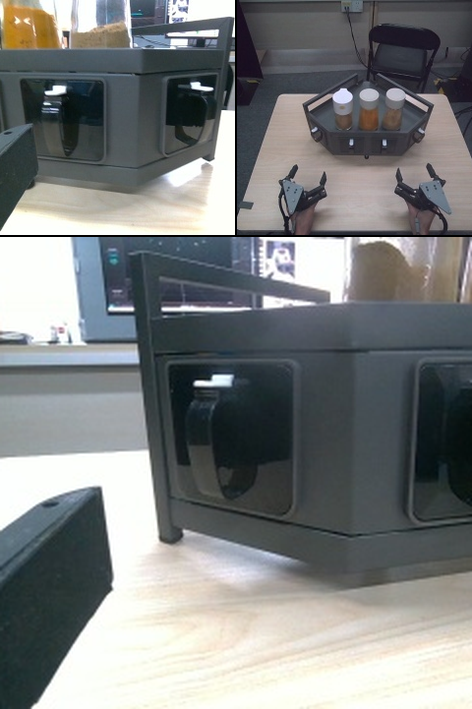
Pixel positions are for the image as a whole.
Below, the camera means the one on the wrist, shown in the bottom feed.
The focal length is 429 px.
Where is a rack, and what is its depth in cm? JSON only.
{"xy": [345, 434], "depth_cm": 16.8}
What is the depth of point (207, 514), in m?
0.219
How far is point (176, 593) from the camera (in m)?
0.198
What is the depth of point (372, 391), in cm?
16.4
